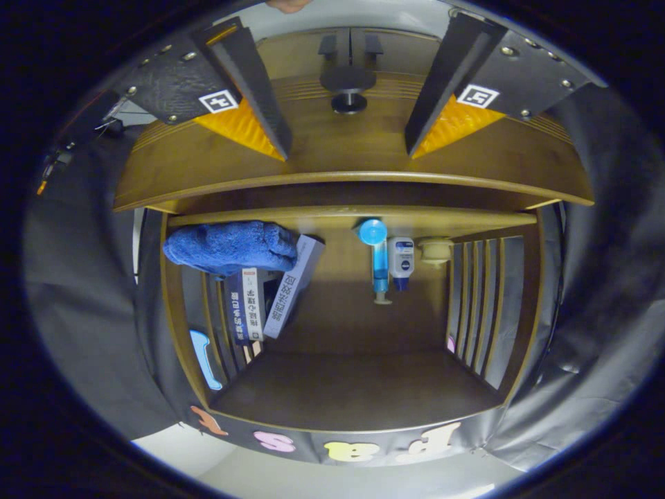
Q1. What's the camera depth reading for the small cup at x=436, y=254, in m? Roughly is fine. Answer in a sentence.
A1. The small cup at x=436, y=254 sits about 0.48m away.

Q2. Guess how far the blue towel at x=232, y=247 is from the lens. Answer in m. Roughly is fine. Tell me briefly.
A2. Maybe 0.26m.

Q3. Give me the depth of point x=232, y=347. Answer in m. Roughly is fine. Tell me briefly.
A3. Roughly 0.43m from the viewpoint.

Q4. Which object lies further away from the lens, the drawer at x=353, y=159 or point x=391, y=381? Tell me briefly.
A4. Point x=391, y=381, I'd say.

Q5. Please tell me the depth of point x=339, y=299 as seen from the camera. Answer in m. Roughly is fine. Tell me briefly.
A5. Around 0.60m.

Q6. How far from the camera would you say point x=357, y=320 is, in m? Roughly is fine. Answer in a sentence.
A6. It's 0.60m away.

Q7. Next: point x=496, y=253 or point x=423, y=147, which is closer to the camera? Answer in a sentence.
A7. The closer one is point x=423, y=147.

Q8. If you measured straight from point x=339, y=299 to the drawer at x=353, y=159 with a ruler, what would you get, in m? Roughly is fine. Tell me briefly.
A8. Straight line: 0.51m.

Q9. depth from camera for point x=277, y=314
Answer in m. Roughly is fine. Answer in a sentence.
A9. It's 0.44m away.

